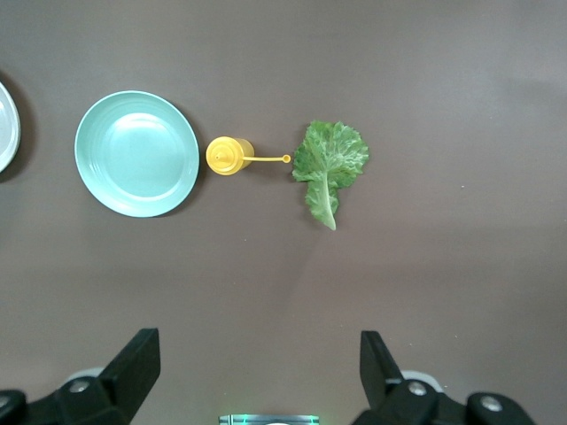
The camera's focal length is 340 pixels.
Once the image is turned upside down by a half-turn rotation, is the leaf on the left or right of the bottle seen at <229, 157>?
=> left
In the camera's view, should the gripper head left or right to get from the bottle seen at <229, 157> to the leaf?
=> right
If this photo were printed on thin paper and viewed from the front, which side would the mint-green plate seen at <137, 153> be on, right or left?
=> left
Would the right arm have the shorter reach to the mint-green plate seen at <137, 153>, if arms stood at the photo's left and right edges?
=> no
